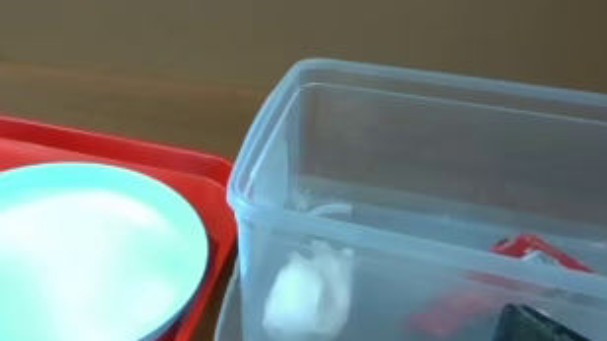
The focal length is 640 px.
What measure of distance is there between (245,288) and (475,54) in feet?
1.199

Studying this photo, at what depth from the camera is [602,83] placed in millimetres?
595

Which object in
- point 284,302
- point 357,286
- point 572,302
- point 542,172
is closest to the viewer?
point 572,302

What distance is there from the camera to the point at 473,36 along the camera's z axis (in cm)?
58.4

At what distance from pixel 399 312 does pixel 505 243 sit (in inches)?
6.36

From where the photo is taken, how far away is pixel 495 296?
10.47 inches

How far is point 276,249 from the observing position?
0.294 metres

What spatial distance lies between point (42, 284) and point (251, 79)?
32.8 centimetres

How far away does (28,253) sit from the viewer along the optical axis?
379 mm

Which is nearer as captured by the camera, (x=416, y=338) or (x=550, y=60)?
(x=416, y=338)

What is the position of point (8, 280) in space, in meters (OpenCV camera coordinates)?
(-0.170, 0.065, 0.355)

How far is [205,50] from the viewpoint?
61.8 centimetres

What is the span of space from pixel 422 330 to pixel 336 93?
17.8cm

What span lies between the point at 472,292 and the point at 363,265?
0.041 metres

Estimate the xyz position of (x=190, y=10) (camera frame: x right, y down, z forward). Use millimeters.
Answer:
(-109, -154, 598)

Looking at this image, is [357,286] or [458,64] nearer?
[357,286]

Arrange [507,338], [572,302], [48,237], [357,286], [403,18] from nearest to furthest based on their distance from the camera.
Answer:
[507,338], [572,302], [357,286], [48,237], [403,18]

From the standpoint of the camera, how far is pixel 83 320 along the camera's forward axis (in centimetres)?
33.8

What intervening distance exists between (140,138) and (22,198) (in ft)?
0.417

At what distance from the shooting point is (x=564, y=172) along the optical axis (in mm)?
426

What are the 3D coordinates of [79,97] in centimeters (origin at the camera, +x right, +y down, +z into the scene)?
(-21.2, -6.8, 58.0)

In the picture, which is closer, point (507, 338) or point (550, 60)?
point (507, 338)

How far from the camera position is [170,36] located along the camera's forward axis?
0.614 m
